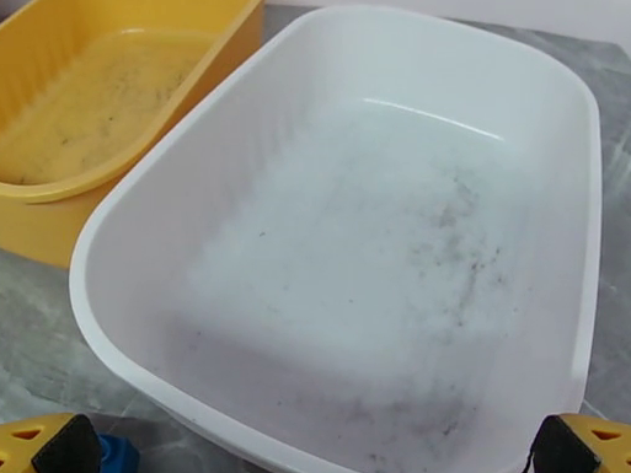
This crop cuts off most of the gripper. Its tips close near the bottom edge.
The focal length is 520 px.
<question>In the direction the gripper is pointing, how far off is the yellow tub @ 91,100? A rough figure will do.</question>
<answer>Roughly 25 centimeters ahead of the tips.</answer>
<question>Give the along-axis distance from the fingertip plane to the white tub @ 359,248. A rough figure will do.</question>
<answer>That'd be 14 centimeters.</answer>
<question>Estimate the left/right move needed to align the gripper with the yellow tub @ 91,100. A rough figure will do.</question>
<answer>About 15 centimeters to the left, I think.</answer>
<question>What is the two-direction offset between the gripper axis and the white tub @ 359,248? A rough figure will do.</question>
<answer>Move 2 centimeters to the right and 5 centimeters down.</answer>
